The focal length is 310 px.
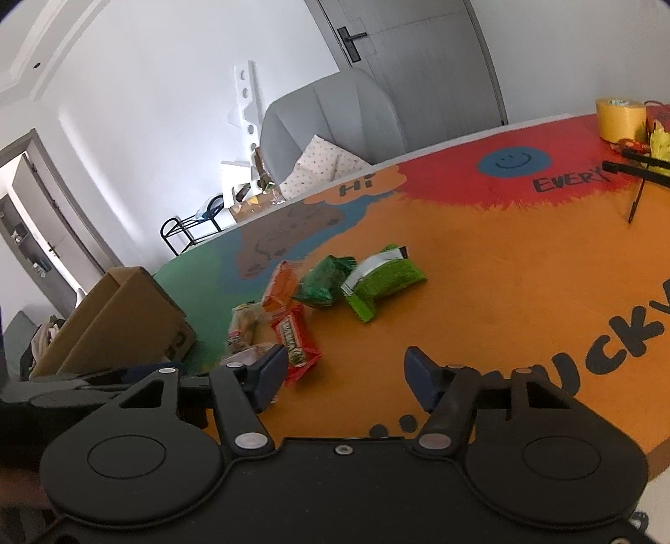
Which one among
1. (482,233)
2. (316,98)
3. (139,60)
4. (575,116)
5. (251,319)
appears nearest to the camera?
(482,233)

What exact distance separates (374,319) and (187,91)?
2.113m

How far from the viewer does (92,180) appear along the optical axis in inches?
78.47

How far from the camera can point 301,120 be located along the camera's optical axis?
3.194 ft

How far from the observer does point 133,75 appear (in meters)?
1.465

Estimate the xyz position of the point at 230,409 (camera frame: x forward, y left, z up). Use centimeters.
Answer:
(6.8, 2.8, -3.2)

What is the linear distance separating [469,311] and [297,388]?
130 millimetres

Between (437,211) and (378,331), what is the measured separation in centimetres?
15.2

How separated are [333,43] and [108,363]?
1.850 meters

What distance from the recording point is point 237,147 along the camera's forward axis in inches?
72.73

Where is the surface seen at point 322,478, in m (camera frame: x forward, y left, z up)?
(0.047, 0.004, -0.036)

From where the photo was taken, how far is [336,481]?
0.152 ft

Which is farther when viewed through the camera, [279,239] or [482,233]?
[279,239]

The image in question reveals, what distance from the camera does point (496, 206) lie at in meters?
0.269

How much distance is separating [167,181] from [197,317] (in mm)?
2164

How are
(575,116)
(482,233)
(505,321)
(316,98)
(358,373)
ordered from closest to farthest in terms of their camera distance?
(505,321) → (358,373) → (482,233) → (575,116) → (316,98)

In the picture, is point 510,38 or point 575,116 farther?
point 510,38

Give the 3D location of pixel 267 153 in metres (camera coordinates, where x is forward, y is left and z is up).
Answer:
(0.974, 0.259, 0.414)

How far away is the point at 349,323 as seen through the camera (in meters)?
0.239

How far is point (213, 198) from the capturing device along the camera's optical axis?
185.8 cm

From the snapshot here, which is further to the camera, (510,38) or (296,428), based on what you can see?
(510,38)

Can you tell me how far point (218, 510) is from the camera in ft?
0.120

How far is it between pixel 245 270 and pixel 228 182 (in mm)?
1549
